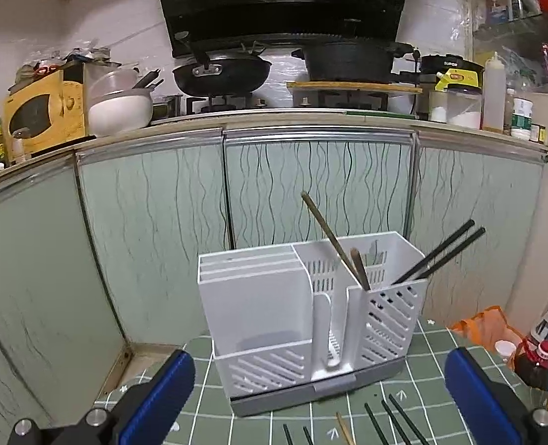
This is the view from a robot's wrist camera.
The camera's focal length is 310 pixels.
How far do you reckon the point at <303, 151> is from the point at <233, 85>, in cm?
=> 38.4 centimetres
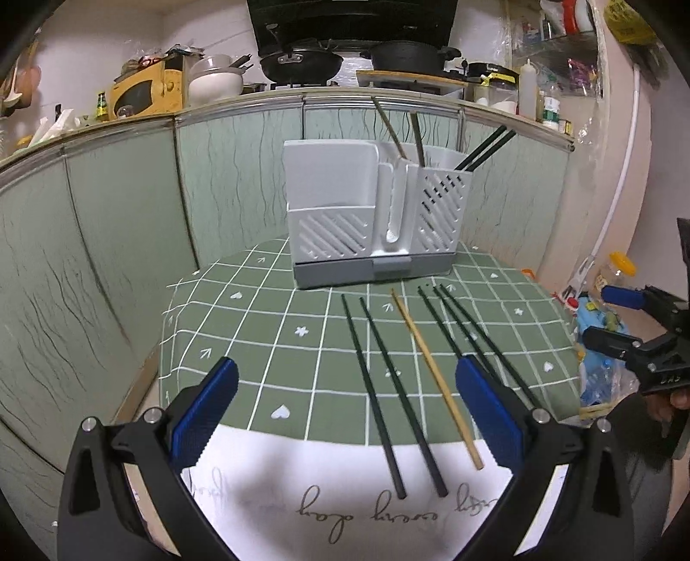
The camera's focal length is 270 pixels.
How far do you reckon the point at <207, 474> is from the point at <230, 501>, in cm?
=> 3.0 centimetres
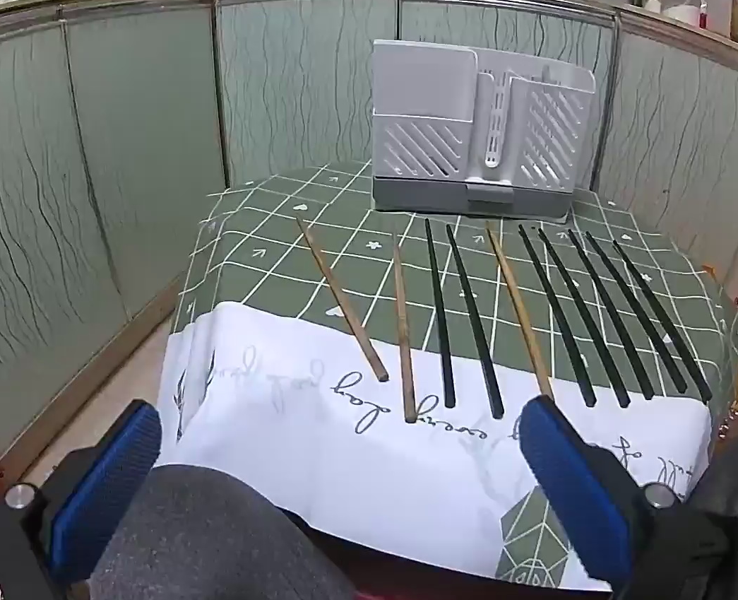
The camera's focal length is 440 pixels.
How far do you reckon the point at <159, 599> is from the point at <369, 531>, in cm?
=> 12.5 centimetres
